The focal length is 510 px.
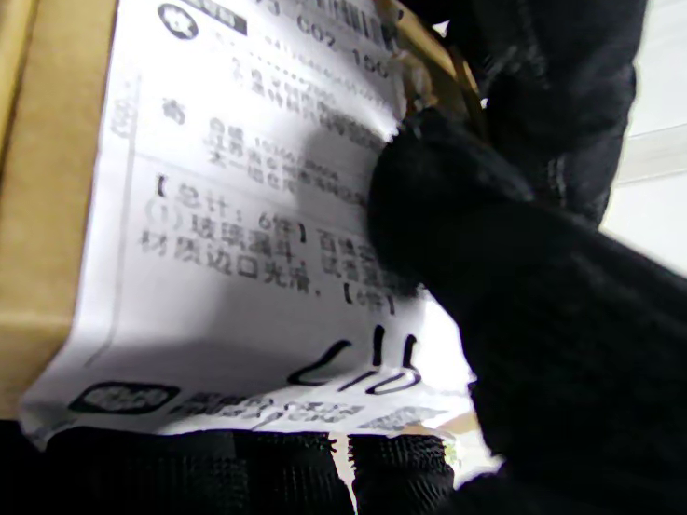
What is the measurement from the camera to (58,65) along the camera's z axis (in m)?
0.059

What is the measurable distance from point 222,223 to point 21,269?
0.084 ft

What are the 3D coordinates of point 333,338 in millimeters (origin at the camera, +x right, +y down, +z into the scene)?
(-2, 12, 75)

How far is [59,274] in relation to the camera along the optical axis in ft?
0.168

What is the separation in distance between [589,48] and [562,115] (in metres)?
0.012

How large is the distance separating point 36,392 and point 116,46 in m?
0.046

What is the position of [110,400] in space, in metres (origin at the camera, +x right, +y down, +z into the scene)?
(-0.030, 0.019, 0.064)

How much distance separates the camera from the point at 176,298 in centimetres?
5.9

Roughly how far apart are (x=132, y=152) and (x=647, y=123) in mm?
569

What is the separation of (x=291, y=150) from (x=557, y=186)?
0.183ft

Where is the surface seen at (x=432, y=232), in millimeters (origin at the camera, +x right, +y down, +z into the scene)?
(13, -4, 79)

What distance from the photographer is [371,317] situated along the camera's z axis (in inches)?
3.21

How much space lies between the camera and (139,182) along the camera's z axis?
61mm

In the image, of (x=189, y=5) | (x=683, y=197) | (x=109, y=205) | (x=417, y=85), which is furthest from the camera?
(x=683, y=197)

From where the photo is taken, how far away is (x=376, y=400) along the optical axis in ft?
0.297

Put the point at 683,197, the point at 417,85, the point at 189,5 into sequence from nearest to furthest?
the point at 189,5 < the point at 417,85 < the point at 683,197

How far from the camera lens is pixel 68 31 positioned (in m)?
0.062

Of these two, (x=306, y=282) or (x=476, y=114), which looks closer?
(x=306, y=282)

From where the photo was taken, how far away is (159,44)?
7.2 centimetres

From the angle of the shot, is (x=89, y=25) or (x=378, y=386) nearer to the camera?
(x=89, y=25)

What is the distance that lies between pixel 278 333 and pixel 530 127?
0.199ft

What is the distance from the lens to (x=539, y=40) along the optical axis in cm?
8.2
